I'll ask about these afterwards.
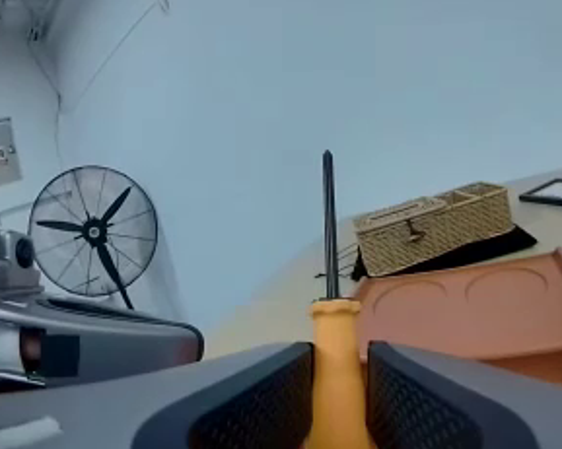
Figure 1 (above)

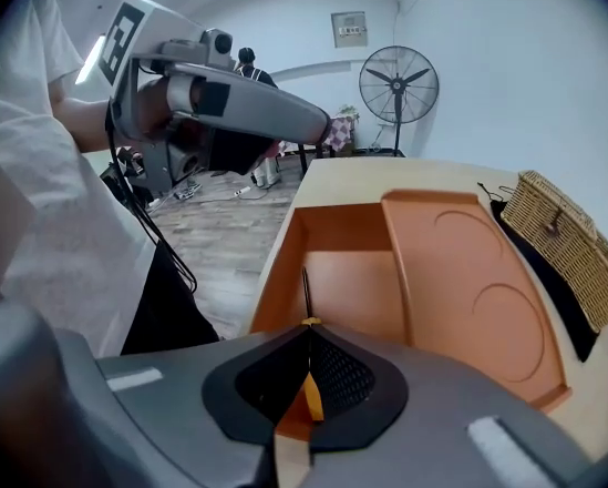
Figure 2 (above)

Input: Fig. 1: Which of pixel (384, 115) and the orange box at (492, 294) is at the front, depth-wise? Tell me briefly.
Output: Should be the orange box at (492, 294).
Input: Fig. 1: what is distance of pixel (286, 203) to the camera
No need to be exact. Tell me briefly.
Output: Maybe 128 cm.
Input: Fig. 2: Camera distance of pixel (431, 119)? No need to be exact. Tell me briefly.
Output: Depth: 118 cm.
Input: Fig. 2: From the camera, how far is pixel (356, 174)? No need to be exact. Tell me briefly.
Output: Roughly 41 cm.
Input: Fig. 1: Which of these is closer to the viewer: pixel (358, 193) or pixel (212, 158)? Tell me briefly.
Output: It looks like pixel (358, 193) is nearer.
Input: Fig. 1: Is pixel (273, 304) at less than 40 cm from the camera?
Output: no
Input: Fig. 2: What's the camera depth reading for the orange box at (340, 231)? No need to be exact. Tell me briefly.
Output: Around 25 cm.
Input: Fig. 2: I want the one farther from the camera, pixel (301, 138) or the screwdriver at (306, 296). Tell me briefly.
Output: The screwdriver at (306, 296).
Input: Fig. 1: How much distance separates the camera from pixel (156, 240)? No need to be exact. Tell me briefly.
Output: 193 cm, roughly.
